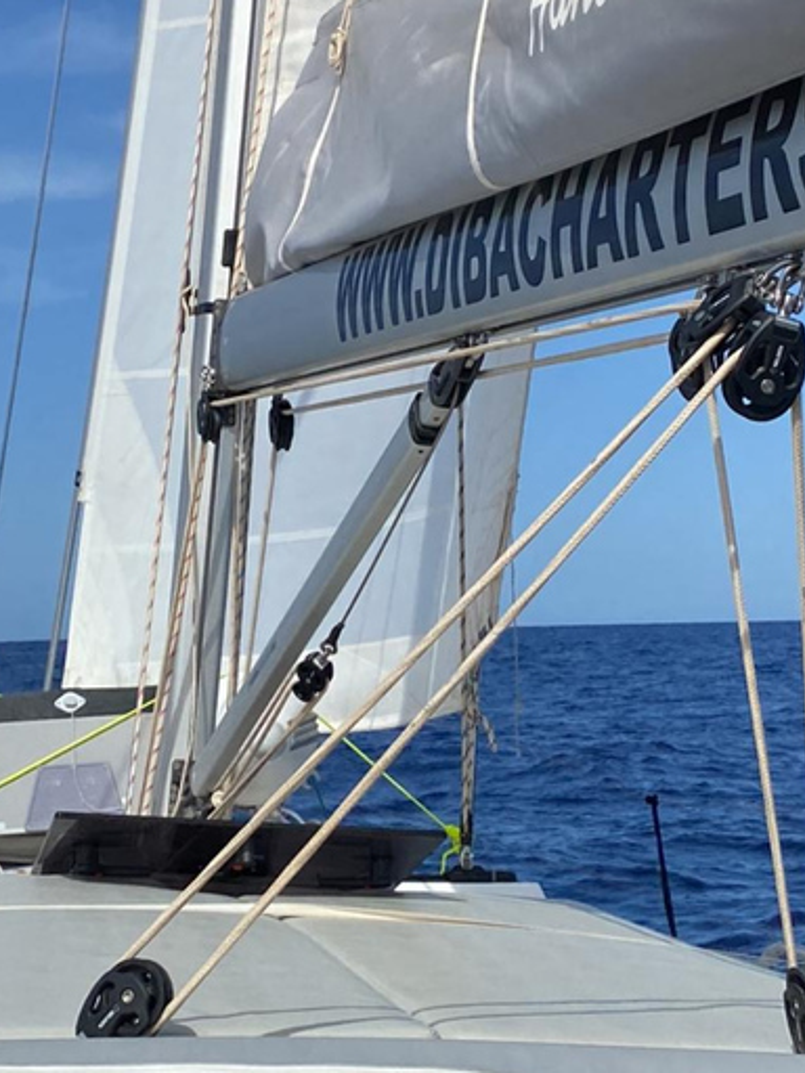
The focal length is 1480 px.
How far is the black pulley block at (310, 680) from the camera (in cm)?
333.4
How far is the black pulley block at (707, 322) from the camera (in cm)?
176.5
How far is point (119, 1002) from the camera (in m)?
1.78
